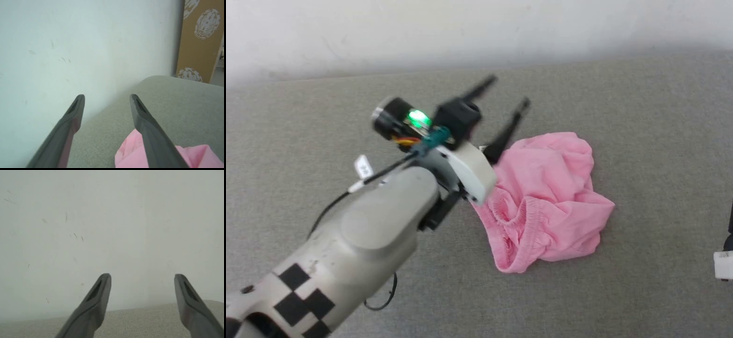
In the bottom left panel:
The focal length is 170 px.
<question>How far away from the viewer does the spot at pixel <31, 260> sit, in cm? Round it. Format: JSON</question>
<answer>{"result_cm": 57}</answer>
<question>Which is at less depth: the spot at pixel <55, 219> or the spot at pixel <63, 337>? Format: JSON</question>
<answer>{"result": "spot at pixel <63, 337>"}</answer>
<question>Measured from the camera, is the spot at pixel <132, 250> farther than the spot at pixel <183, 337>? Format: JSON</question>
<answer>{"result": true}</answer>
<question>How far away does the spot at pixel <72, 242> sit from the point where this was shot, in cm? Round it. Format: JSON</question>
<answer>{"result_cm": 54}</answer>
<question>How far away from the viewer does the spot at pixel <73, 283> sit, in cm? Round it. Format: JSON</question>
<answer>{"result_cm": 59}</answer>
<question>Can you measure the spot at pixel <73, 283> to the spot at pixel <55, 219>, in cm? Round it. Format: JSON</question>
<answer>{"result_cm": 21}</answer>
